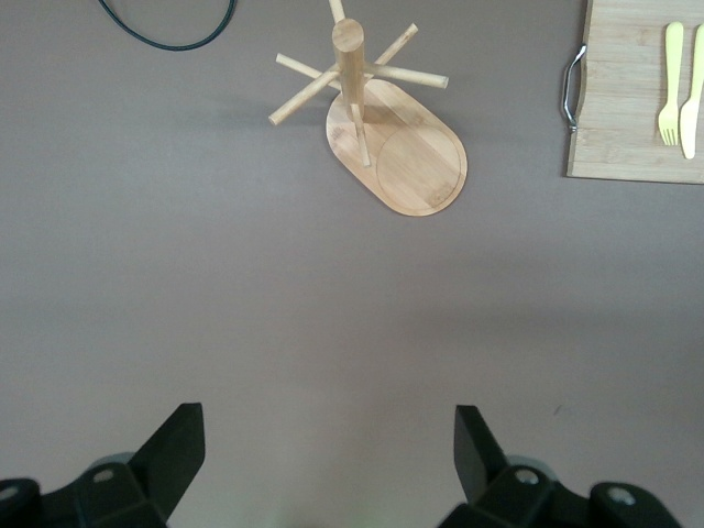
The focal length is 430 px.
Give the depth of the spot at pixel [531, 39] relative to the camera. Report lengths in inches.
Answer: 23.1 in.
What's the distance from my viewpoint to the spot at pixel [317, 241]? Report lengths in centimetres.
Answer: 63.1 cm.
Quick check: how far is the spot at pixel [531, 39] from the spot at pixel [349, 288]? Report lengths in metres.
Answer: 0.435 m.
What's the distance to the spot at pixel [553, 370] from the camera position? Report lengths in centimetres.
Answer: 65.5 cm.
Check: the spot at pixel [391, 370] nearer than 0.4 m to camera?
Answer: No.
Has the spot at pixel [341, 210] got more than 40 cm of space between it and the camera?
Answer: Yes.
